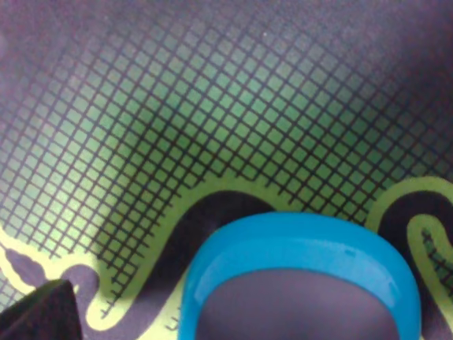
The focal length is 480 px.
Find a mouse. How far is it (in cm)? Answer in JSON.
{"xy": [293, 295], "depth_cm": 9.7}
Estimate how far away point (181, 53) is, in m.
0.114
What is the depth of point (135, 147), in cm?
12.1
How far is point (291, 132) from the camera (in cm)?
11.6
